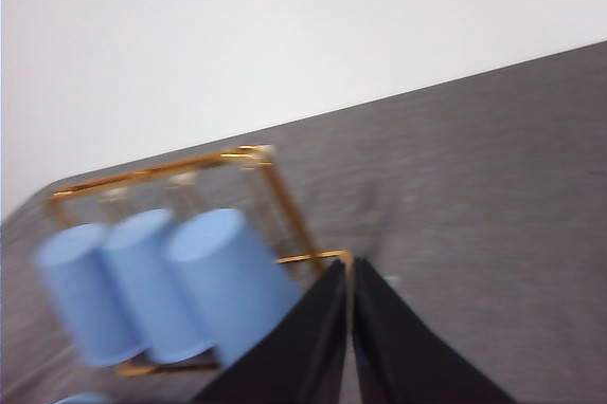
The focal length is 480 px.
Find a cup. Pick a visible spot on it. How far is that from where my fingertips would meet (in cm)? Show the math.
Where the fingertips would meet: pixel (351, 274), depth ~ 12.3 cm
Cup: pixel (244, 293), depth ~ 32.8 cm
Ahead = object depth - fingertip depth = 32.8 - 12.3 = 20.5 cm
Right of the fingertips ~ -7.2 cm
Down from the fingertips ~ 6.2 cm
Distance = sqrt(ahead**2 + right**2 + down**2) = sqrt(20.5**2 + (-7.2)**2 + 6.2**2) = 22.6 cm
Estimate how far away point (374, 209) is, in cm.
53.7
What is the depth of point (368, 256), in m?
0.477
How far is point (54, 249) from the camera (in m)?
0.406
